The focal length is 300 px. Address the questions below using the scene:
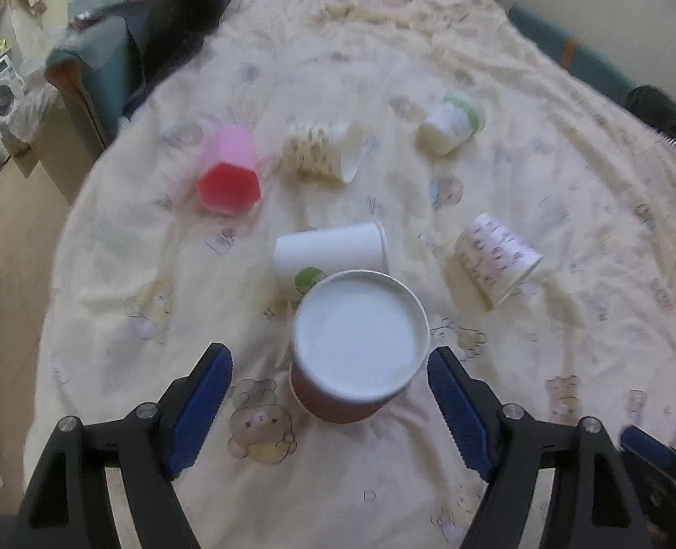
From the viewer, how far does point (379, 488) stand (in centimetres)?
18.2

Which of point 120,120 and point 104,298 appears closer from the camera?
point 104,298

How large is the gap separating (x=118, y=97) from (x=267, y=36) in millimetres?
366

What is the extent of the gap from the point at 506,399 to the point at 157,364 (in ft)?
0.986

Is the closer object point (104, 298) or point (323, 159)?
point (104, 298)

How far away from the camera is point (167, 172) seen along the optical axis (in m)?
0.279

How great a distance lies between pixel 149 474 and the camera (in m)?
0.048

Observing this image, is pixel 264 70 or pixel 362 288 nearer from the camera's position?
pixel 362 288

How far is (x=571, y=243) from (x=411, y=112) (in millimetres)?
294

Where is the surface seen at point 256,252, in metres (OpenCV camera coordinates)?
(-0.076, -0.021, 0.277)

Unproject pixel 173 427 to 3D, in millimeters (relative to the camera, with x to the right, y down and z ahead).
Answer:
(-43, 41, 65)

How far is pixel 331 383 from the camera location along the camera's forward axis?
4.50 inches

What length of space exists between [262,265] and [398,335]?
174mm

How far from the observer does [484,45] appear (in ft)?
2.266

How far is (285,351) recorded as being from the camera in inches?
9.32

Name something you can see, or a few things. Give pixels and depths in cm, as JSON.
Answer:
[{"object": "green-banded cup", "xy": [451, 123], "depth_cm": 32.9}, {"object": "red ribbed paper cup", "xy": [342, 399], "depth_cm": 11.3}]

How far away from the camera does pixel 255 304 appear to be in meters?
0.252

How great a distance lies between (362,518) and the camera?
16.7cm
